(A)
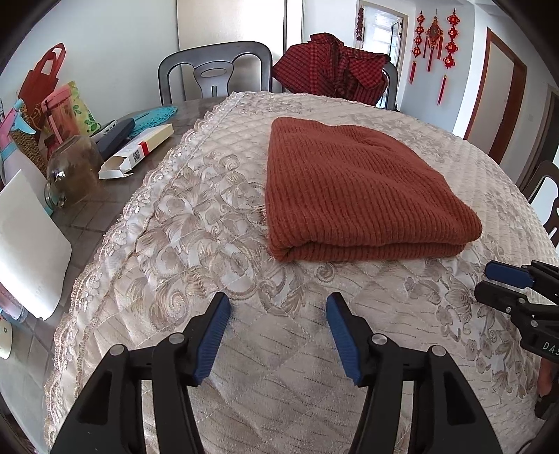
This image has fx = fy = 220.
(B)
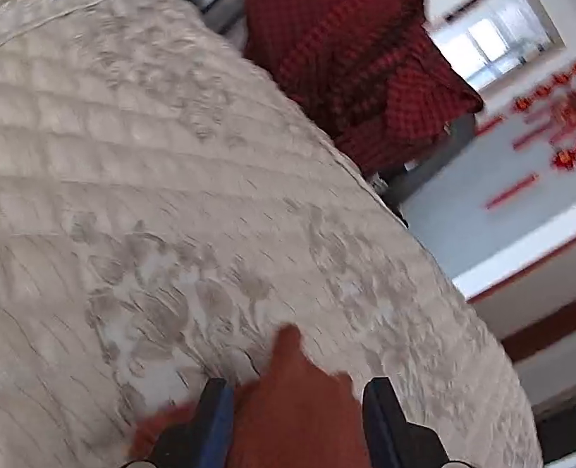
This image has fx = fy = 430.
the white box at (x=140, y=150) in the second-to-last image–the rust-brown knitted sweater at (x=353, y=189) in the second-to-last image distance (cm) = 27
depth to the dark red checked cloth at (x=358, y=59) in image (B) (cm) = 63
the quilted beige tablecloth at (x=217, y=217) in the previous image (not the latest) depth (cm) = 17
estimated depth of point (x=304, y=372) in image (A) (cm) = 10
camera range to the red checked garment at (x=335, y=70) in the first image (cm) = 56
